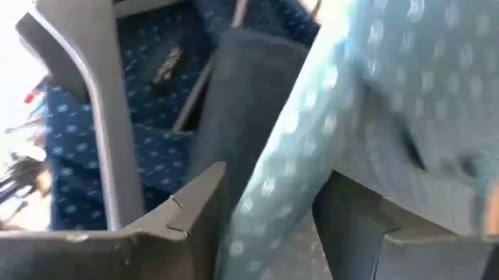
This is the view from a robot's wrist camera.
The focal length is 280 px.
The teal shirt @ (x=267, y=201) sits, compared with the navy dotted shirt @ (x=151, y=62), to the right in the photo.
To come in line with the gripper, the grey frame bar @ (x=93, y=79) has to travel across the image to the right.
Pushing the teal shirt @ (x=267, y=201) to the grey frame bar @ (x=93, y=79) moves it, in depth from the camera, farther
